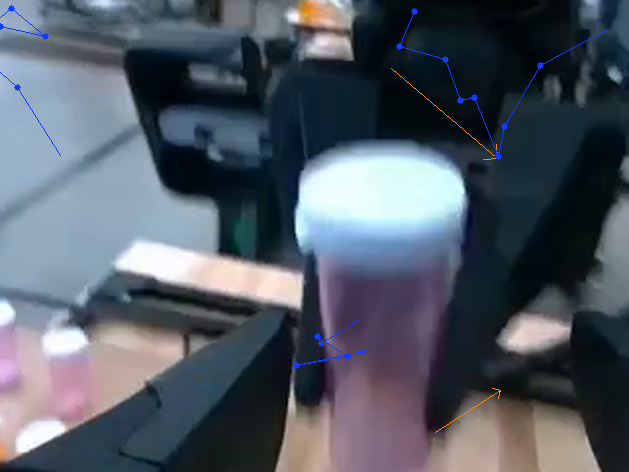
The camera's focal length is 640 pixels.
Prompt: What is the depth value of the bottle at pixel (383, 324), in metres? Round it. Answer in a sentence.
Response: The distance between the lens and the bottle at pixel (383, 324) is 0.11 metres.

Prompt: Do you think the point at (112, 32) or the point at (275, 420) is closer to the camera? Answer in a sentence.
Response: Between the point at (275, 420) and the point at (112, 32), the nearer to the camera turns out to be the point at (275, 420).

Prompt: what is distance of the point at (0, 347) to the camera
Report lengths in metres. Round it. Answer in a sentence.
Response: The z-distance from the camera to the point at (0, 347) is 0.49 metres.

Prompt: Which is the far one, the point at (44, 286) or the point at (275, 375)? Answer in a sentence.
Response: Between the point at (275, 375) and the point at (44, 286), the one that lies farther from the camera is the point at (44, 286).

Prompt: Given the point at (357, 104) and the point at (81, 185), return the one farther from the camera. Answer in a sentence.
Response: Measured from the camera, the farther of the point at (357, 104) and the point at (81, 185) is the point at (81, 185).

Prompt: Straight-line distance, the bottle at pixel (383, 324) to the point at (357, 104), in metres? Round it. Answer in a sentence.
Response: The estimated distance from the point at (357, 104) to the bottle at pixel (383, 324) is 0.09 metres.

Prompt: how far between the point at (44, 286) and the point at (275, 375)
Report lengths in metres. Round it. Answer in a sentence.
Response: The actual distance between the point at (44, 286) and the point at (275, 375) is close to 2.41 metres.

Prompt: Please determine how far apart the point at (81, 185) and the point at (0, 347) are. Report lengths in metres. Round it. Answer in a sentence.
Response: The direct distance between the point at (81, 185) and the point at (0, 347) works out to 2.66 metres.

